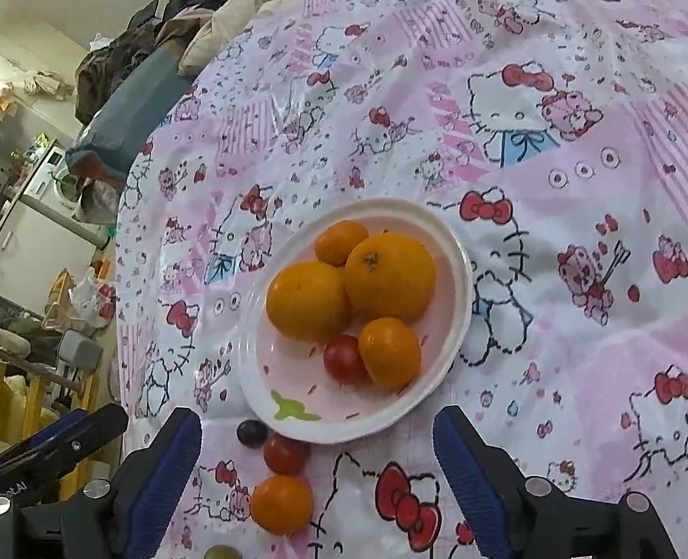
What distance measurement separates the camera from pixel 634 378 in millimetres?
156

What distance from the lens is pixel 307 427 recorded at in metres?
0.237

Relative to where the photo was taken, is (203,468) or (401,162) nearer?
(203,468)

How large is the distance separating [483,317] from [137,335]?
45.1 cm

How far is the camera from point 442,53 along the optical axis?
374mm

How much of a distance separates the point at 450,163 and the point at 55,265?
8.747 feet

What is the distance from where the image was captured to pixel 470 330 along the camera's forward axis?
22.8 cm

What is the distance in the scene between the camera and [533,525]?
2.30 inches

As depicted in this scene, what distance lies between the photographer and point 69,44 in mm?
2213

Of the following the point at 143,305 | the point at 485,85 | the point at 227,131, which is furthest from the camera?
the point at 227,131

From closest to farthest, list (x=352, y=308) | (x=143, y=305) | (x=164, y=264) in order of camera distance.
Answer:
(x=352, y=308)
(x=164, y=264)
(x=143, y=305)

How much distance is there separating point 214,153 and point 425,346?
0.435 meters

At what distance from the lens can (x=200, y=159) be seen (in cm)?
52.4

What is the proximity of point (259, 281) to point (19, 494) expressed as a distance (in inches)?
10.37

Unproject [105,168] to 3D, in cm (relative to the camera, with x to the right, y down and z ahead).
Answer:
(-37.6, -18.9, 50.0)

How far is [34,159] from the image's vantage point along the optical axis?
2.082 meters

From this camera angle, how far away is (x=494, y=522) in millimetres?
65

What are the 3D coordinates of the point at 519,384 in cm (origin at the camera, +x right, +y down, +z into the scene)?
(9.9, 5.6, 18.8)

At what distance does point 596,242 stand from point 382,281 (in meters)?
0.142

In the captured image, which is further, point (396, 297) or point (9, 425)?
point (9, 425)

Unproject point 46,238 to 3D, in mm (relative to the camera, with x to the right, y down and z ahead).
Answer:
(-2032, -340, 2005)

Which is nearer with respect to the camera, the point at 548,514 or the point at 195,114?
the point at 548,514

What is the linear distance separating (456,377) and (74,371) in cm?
204.7
